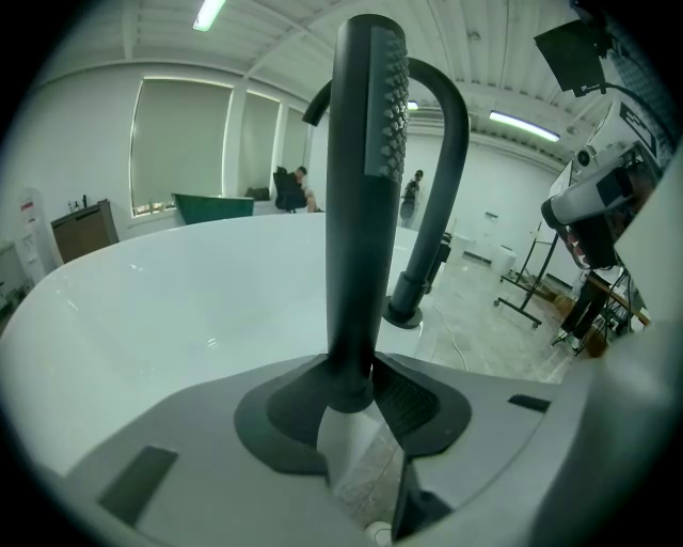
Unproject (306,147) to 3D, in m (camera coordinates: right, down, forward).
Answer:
(-0.884, -2.871, 3.150)

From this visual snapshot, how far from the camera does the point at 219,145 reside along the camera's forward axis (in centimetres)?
192.8

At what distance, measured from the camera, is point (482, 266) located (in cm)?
276.5

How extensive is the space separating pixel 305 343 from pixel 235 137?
3.527 m

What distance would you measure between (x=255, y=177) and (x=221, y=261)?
3.138 m

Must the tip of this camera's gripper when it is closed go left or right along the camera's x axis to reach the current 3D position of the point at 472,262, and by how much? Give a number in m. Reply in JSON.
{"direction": "right", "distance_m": 2.641}

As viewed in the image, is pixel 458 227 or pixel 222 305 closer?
pixel 222 305

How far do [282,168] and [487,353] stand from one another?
13.261 feet

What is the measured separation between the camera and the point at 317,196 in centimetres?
392.2

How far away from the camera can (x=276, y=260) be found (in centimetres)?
74.6

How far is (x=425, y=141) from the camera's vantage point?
2.901 meters

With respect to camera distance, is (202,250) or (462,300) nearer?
(202,250)

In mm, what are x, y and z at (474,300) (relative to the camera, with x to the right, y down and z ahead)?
(1479, 330, 1548)

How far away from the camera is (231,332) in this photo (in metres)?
0.604

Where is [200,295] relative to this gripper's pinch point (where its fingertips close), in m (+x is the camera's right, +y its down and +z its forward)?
(-0.551, 0.035, 0.373)

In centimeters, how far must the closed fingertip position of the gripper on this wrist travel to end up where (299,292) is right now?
83.2

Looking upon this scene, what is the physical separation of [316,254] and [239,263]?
443mm

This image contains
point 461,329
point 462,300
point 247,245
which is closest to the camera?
point 247,245

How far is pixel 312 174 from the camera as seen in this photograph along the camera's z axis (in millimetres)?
3547

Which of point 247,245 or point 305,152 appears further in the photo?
point 305,152

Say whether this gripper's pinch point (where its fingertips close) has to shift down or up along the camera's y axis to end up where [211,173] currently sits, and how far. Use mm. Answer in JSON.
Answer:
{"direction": "up", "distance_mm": 1755}

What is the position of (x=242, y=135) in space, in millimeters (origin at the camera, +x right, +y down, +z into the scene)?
(-1864, -2498, 2120)

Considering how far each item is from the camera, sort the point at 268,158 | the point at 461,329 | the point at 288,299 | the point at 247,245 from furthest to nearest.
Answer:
1. the point at 268,158
2. the point at 461,329
3. the point at 288,299
4. the point at 247,245

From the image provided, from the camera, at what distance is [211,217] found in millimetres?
1824

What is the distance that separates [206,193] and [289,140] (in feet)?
6.618

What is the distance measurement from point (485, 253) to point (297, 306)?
4.122 metres

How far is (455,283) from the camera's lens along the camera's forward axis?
5.974 feet
